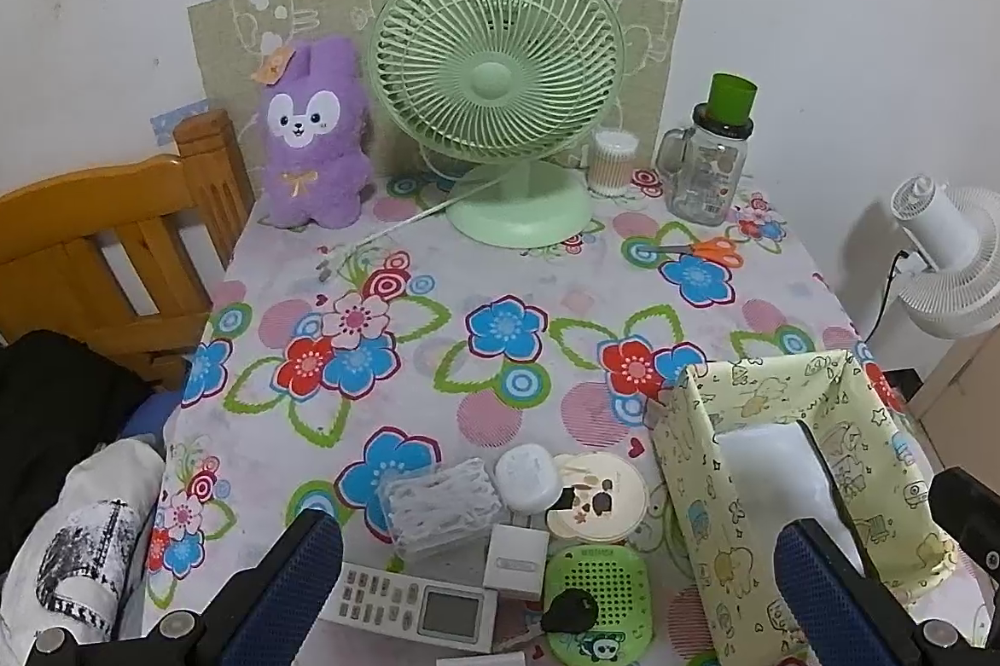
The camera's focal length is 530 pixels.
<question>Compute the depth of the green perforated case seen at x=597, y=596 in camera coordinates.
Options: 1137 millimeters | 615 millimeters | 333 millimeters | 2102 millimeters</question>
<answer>333 millimeters</answer>
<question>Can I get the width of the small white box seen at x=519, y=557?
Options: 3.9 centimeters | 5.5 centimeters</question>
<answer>3.9 centimeters</answer>
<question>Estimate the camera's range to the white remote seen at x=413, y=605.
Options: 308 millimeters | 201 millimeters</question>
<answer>308 millimeters</answer>
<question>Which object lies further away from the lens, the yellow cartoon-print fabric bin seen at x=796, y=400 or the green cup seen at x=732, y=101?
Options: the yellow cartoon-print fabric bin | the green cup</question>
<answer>the green cup</answer>
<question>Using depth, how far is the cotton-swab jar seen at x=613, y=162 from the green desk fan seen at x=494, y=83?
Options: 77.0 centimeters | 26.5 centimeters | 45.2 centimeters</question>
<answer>26.5 centimeters</answer>
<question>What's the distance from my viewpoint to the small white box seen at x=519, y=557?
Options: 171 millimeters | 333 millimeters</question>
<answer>333 millimeters</answer>
